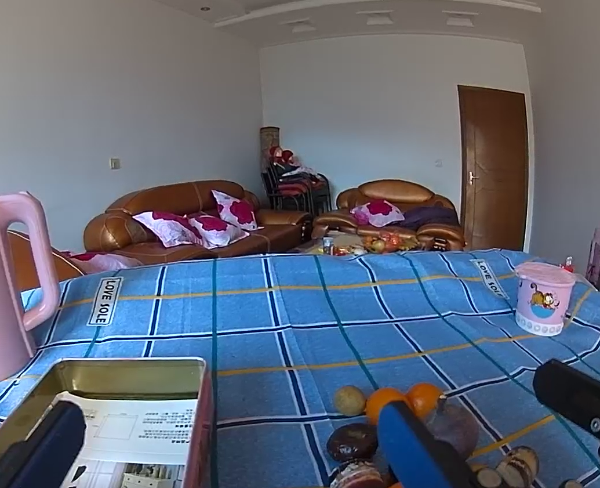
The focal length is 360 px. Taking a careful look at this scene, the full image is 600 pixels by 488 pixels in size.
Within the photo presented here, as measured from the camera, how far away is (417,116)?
13.242 ft

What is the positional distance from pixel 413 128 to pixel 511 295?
3.999m

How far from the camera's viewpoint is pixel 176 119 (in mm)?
3217

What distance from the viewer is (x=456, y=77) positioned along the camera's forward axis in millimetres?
3761

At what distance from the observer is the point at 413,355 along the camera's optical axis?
37.6cm

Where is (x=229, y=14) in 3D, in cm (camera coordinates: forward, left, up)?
(343.2, 64.6, 268.6)

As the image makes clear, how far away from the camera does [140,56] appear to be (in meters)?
2.724

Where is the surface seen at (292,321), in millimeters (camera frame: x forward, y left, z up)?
(433, 9, -96)

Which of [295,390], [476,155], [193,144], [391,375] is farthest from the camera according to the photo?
[476,155]

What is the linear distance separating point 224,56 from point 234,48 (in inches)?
11.40

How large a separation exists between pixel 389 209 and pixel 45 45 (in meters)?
3.404

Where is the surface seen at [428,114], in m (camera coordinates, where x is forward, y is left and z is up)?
(3.988, -1.619, 1.615)

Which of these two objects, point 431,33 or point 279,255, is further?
point 431,33

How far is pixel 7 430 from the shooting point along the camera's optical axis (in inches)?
6.41

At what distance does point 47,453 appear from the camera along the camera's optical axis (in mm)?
62

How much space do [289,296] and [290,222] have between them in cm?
312.7

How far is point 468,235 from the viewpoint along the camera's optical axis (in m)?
4.036

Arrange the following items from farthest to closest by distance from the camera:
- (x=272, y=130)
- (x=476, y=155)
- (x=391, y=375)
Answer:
(x=272, y=130)
(x=476, y=155)
(x=391, y=375)

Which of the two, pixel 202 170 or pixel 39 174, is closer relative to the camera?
pixel 39 174

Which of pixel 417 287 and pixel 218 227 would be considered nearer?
pixel 417 287

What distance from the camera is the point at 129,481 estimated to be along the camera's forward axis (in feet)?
0.604

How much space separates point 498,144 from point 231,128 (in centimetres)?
324.5

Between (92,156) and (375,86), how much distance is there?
3.369m
